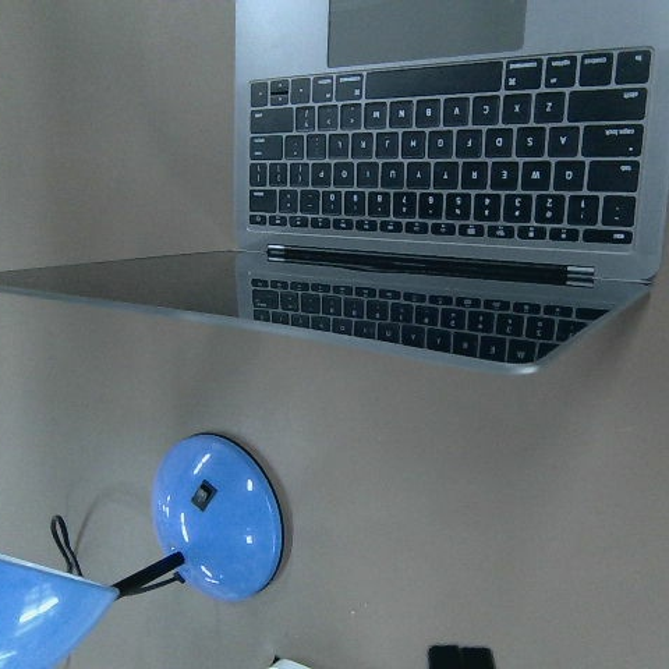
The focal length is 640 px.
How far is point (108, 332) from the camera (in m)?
0.59
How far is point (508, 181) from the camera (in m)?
0.38
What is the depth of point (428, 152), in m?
0.40
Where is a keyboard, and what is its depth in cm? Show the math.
Pixel: (503, 152)
Edges: (443, 241), (451, 64)
Size in the image = √((451 − 443)² + (241 − 64)²) = 177 px
True size ≈ 10.5 cm
Depth = focal length × true size / size in the image = 640 × 10.5 / 177 = 38.0 cm
